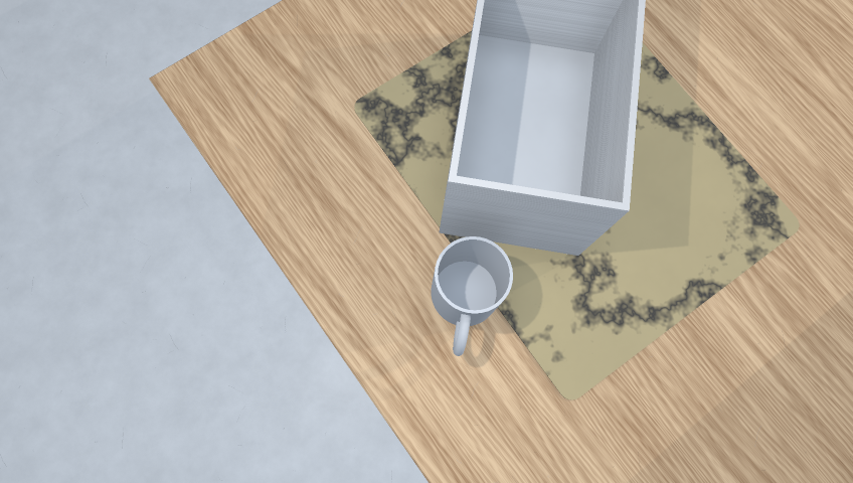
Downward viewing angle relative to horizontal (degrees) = 75
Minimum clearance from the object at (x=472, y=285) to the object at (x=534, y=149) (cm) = 2.5
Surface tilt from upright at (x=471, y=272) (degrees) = 90
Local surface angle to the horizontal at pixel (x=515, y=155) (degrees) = 0
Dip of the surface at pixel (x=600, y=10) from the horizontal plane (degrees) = 90
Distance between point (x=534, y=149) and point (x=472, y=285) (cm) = 17.7
